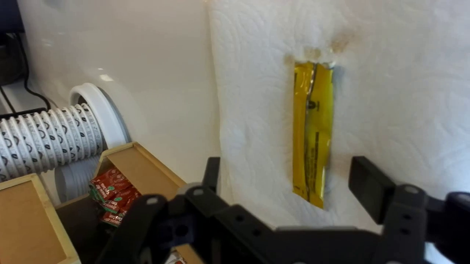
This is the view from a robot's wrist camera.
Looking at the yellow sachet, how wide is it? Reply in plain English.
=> 0.025 m, roughly.
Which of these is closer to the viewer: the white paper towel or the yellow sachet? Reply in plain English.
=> The yellow sachet is closest.
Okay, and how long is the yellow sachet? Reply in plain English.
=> 0.094 m or so.
